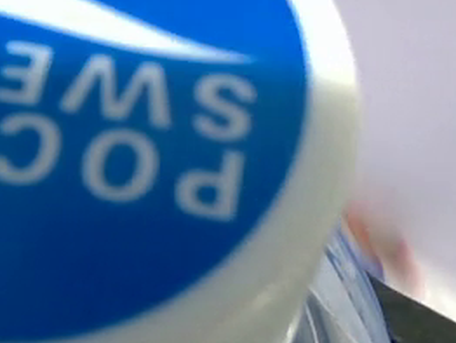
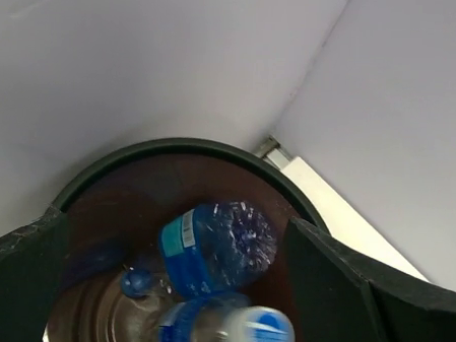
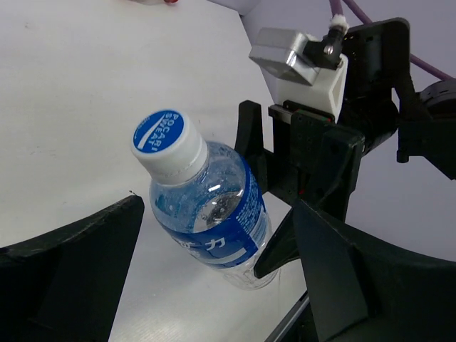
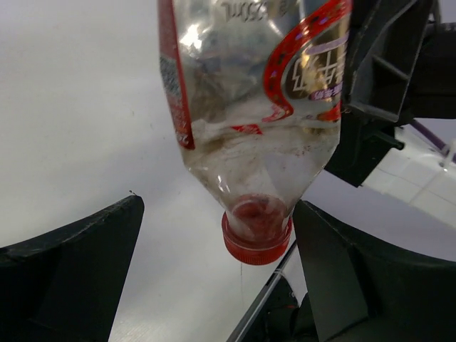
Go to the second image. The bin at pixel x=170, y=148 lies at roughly 0.254 m from the camera.
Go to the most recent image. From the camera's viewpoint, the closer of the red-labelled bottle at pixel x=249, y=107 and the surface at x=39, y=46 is the red-labelled bottle at pixel x=249, y=107.
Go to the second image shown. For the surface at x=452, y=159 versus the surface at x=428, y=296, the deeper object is the surface at x=452, y=159.
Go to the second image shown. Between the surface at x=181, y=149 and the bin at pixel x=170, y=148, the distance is 0.007 m.
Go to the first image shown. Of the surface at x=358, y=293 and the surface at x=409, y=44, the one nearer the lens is the surface at x=358, y=293.
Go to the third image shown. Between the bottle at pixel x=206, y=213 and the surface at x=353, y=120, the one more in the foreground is the bottle at pixel x=206, y=213.
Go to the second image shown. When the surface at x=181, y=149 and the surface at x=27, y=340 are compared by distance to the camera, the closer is the surface at x=27, y=340.
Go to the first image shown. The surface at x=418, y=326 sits 0.093 m from the camera.
